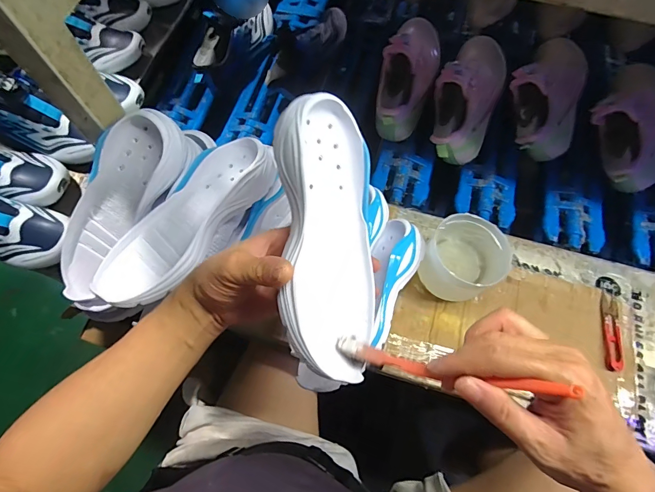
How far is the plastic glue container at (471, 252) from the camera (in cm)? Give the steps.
Opposite edges: (418, 267), (512, 267)
True size ≈ 12.0 cm
Size in pixels = 512 - 418 = 94 px
Focal length ≈ 370 px
Depth = focal length · true size / size in pixels = 370 · 12.0 / 94 = 47.2 cm
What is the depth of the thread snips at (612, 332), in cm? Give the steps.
Opposite edges: (607, 293), (616, 372)
True size ≈ 10.3 cm
Size in pixels = √((616 - 607)² + (372 - 293)²) = 80 px
Depth = focal length · true size / size in pixels = 370 · 10.3 / 80 = 47.6 cm
